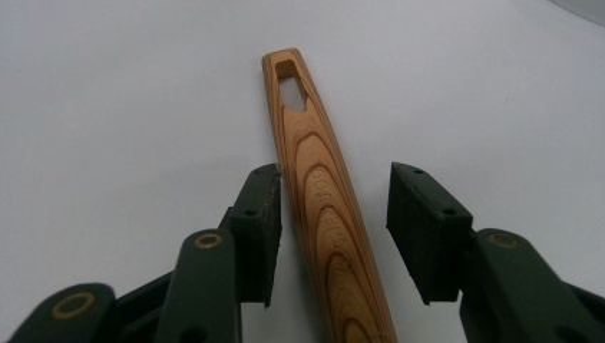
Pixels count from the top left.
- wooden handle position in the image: (323, 195)
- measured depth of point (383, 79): 12.9 centimeters
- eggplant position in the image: no eggplant in view
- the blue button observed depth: blue button not visible
